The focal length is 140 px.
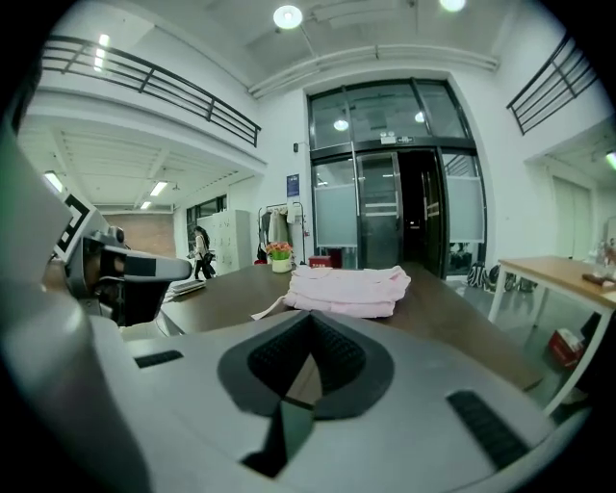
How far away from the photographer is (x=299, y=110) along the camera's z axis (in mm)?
2630

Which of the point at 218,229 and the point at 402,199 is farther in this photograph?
the point at 218,229

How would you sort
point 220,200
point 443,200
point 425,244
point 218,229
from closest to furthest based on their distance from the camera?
point 443,200
point 425,244
point 218,229
point 220,200

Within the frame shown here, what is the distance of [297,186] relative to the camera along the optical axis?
2813 mm

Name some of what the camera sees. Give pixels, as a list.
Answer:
- pink garment (347, 287)

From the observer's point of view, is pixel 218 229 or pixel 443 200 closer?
pixel 443 200

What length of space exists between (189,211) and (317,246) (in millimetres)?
5963

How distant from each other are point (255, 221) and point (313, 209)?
4.633 ft

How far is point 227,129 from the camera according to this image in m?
2.238

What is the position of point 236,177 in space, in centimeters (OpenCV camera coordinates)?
(-194.5, -167.7, 342.7)

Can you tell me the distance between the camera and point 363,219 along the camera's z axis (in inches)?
105.48

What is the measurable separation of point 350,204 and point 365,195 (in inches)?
12.84

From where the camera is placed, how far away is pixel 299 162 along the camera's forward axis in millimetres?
2752

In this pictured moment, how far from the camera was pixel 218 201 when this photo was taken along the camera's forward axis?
14.289 feet

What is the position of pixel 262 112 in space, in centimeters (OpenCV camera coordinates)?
(-126.8, -343.0, 301.1)

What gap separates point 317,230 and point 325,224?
0.231m

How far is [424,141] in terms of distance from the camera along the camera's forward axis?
1960 millimetres

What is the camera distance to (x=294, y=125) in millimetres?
2719
